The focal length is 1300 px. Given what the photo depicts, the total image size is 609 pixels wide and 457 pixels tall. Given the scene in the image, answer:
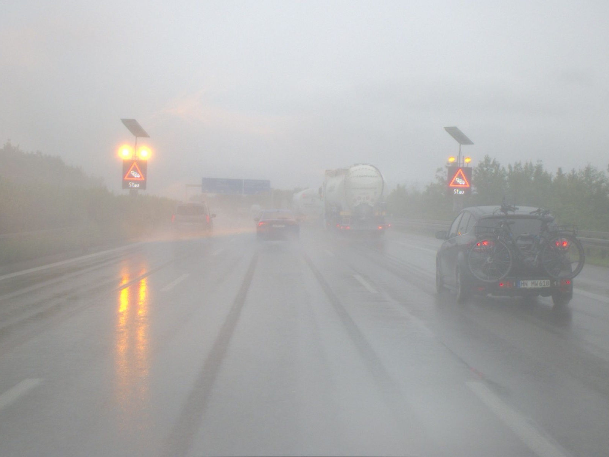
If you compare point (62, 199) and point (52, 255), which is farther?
point (62, 199)

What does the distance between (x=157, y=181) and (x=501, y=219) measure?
58919 millimetres

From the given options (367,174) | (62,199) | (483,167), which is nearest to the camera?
(62,199)

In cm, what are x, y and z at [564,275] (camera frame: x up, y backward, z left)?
(-66, -1880, -375)

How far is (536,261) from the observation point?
737 inches

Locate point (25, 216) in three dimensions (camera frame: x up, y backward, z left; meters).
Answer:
(0.31, -34.38, 7.36)

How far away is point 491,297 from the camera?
1901 cm

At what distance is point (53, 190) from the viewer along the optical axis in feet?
129

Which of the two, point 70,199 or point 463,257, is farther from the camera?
point 70,199

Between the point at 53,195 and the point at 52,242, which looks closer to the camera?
the point at 52,242

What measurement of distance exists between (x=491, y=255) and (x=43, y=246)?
18536 millimetres

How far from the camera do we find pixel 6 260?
30.2 m

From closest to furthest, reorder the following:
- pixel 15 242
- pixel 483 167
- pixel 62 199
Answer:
pixel 15 242 → pixel 62 199 → pixel 483 167

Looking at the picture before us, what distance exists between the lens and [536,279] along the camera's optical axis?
1882 centimetres

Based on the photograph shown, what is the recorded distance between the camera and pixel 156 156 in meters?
76.9

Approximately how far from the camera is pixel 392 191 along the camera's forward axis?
6424 centimetres

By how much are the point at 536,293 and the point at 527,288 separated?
0.23 m

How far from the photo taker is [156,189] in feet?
252

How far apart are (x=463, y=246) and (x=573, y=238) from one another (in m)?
1.58

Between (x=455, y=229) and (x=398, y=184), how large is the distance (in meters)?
45.4

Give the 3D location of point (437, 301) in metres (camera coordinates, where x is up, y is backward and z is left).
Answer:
(-1.06, -19.04, -1.93)

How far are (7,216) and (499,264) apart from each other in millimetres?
16691

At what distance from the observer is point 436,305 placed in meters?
19.0
